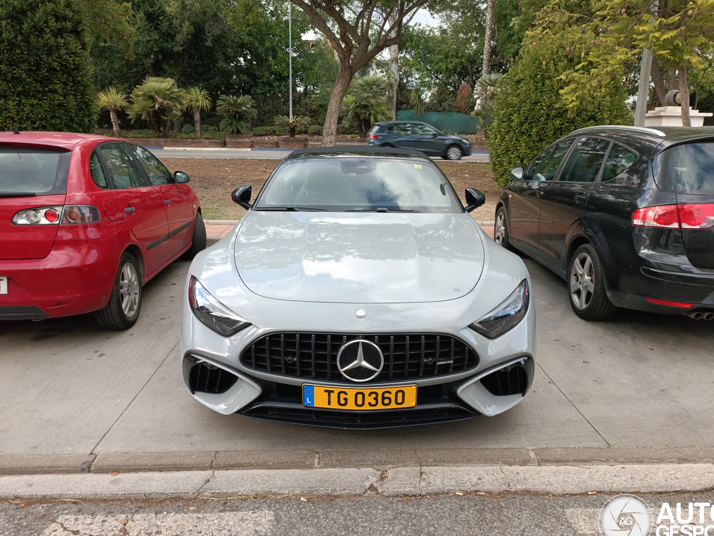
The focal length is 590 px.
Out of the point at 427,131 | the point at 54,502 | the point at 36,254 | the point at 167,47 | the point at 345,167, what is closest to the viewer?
the point at 54,502

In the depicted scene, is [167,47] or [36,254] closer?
[36,254]

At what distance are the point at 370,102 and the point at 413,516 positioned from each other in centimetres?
2916

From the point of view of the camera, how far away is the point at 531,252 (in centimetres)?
641

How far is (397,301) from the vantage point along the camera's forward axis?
296 cm

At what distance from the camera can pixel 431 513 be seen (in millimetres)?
2634

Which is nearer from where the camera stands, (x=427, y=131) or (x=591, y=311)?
(x=591, y=311)

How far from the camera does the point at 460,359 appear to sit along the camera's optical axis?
9.65 feet

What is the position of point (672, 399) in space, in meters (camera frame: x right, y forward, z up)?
(2.02, 3.76, -0.84)

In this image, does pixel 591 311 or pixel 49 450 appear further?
pixel 591 311

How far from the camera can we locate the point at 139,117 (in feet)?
109

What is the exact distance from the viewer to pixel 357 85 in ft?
99.1

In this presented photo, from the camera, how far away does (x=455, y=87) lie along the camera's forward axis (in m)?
42.2

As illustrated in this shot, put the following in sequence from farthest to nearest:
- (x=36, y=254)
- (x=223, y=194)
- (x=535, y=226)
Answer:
1. (x=223, y=194)
2. (x=535, y=226)
3. (x=36, y=254)

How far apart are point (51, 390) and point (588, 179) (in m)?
4.62

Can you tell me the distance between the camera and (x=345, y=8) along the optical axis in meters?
21.8

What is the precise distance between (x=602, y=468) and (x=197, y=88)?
32.8 m

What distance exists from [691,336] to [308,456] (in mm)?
3562

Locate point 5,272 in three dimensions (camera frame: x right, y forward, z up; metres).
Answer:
(-2.39, 4.02, -0.03)

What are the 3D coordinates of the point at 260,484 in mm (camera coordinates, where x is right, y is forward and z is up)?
(-466, 2831, -1041)

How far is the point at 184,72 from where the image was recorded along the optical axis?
119 feet

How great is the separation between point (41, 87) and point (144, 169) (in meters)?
5.34

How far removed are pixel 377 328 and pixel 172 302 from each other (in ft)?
11.0
